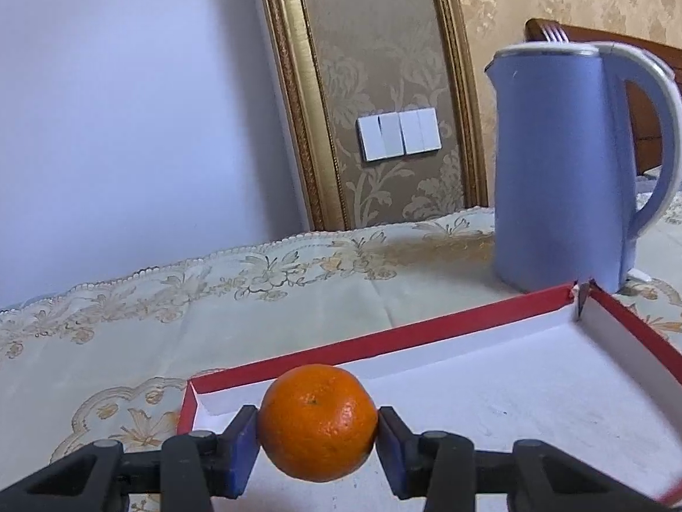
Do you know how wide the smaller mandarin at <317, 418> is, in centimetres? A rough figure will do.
about 4 cm
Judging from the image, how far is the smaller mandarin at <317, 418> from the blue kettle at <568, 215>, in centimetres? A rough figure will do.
about 31 cm
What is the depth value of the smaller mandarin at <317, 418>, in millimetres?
about 126 mm
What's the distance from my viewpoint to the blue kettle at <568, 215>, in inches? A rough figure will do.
about 13 in
